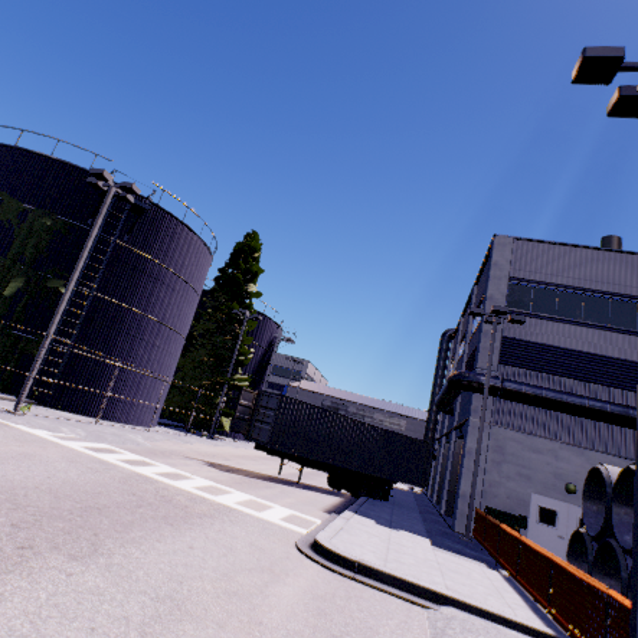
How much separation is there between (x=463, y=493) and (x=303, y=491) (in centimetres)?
752

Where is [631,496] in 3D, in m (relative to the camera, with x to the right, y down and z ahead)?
(7.71, 4.33, 13.01)

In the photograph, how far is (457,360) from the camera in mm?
40496

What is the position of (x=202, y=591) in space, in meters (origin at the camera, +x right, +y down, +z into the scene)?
(-1.65, 3.70, 6.62)

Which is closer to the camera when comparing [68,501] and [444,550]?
[68,501]

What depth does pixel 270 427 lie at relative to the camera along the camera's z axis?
2165cm

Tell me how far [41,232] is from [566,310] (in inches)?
1067

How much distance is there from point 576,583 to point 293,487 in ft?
45.0

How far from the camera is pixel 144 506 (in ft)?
33.0

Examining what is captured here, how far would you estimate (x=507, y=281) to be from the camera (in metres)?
25.4

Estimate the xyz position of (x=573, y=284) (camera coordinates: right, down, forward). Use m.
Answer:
(12.86, -1.94, 25.10)

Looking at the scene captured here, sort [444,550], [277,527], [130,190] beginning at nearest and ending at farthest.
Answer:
[277,527] → [444,550] → [130,190]

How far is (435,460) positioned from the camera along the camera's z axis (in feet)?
149

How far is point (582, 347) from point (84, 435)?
75.2 ft

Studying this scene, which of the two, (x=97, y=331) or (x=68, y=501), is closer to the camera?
(x=68, y=501)

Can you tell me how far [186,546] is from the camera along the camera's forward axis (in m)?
8.30

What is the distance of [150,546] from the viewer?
7680mm

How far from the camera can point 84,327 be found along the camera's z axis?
23.0 m

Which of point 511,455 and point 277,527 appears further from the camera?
point 511,455

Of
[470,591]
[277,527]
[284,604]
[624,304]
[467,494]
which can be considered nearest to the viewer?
[284,604]

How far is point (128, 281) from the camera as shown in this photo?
24.6 meters

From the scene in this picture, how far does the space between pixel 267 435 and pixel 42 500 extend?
13.8m

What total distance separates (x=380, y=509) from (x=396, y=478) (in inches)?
205
